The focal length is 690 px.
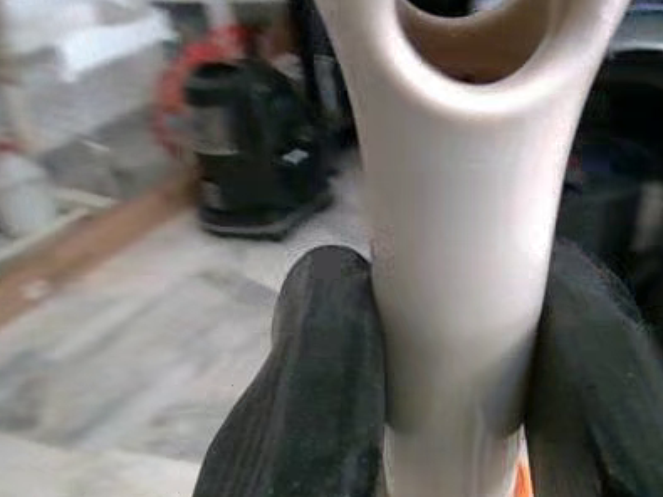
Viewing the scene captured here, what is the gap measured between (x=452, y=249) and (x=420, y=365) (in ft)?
0.057

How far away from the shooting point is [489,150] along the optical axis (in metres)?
0.062

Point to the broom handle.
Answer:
(462, 185)

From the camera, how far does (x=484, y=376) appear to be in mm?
80

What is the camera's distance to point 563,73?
60mm

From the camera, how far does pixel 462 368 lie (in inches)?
3.10

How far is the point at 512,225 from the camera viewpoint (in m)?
0.068

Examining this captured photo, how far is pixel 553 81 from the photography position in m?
0.060

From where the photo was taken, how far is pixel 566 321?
76mm

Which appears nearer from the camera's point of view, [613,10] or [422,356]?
[613,10]

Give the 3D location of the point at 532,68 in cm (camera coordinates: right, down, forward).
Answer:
(1.8, -1.6, 6.0)

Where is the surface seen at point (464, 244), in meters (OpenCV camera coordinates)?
(0.013, 0.000, 0.068)

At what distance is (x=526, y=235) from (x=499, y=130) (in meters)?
0.014

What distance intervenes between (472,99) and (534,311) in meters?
0.030

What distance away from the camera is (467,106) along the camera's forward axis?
0.198 ft
